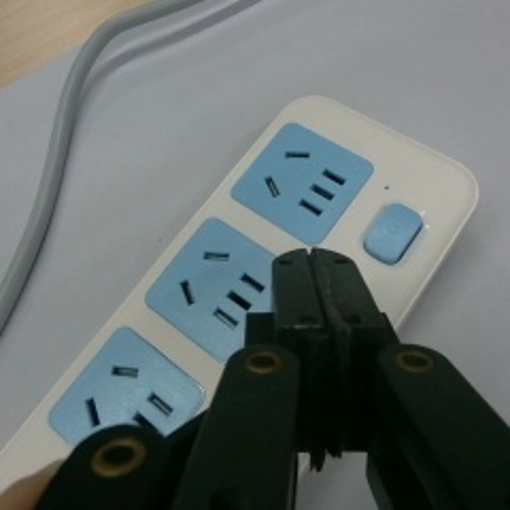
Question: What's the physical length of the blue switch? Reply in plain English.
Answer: 0.018 metres.

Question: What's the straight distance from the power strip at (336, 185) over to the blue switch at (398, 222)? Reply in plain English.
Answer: Around 0.022 metres, point to point.

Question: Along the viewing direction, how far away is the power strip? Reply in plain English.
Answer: Somewhere near 0.144 metres.

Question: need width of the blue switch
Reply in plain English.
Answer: That'd be about 0.012 metres.

